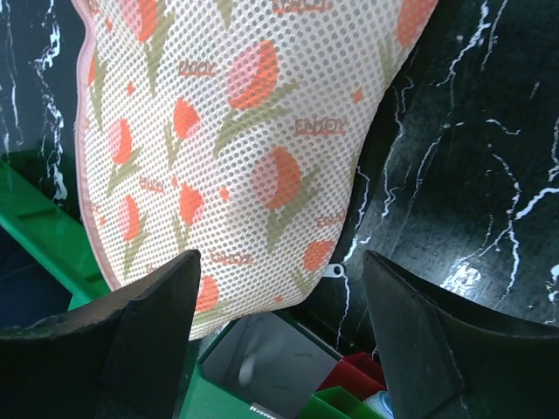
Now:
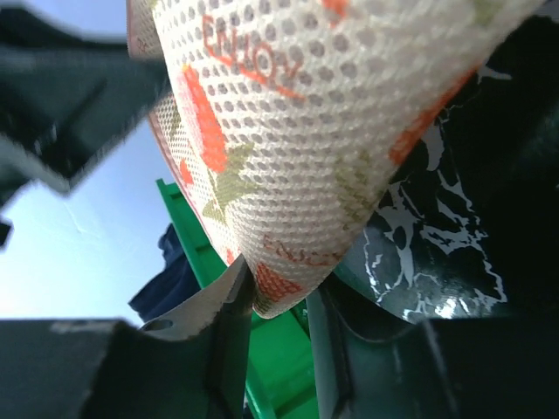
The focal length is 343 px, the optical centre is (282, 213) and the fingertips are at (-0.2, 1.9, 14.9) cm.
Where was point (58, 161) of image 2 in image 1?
out of view
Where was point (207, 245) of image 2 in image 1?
[42, 212]
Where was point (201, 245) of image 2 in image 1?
[28, 213]
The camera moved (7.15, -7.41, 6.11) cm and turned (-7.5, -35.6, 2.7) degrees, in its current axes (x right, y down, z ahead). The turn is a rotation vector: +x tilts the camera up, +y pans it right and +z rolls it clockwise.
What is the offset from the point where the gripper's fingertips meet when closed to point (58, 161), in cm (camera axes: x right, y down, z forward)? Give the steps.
In image 1: out of view, so can't triangulate
Estimated depth: about 16.7 cm
Right of the camera: about -11.1 cm
Down from the camera: about -2.6 cm
Offset = (right, down, depth) - fingertips = (-11.1, -2.6, 16.7) - (-0.2, 1.9, 14.9) = (-10.9, -4.5, 1.8) cm
If I closed now, would that point be between the fingertips? no
